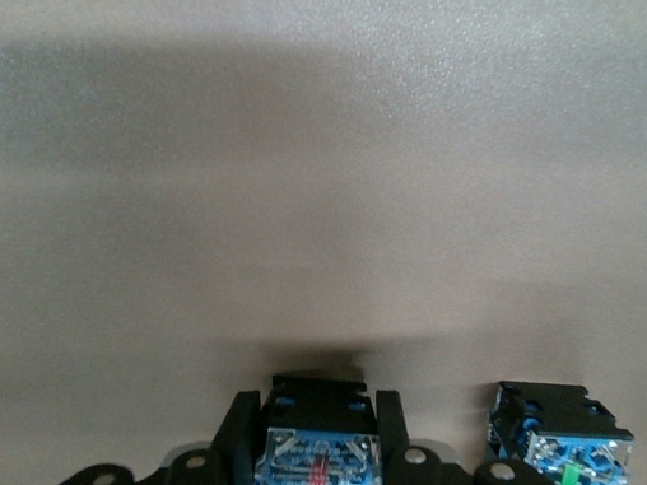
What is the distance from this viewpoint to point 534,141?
13.9 cm

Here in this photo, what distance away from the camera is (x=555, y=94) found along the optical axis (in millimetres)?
135

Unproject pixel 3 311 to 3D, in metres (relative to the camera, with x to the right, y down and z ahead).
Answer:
(-0.095, 0.020, 0.151)

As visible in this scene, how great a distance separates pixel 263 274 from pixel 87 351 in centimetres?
6.1

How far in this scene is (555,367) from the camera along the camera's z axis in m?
0.165

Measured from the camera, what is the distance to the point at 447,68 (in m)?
0.132

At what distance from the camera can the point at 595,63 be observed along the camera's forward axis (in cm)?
13.2

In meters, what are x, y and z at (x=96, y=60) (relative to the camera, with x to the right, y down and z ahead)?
(-0.058, -0.047, 0.129)

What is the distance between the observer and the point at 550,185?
144 millimetres

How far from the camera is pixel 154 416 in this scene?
0.545ft

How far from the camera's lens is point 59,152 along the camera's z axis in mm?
136

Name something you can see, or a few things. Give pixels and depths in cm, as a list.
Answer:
- red-marked block (319, 471): 14.4 cm

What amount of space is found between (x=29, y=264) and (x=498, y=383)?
0.501 feet

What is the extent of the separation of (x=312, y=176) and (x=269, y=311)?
1.75 inches

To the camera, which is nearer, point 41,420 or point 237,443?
point 237,443

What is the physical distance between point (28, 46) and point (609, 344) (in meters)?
0.195

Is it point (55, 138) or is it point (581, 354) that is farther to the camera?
point (581, 354)
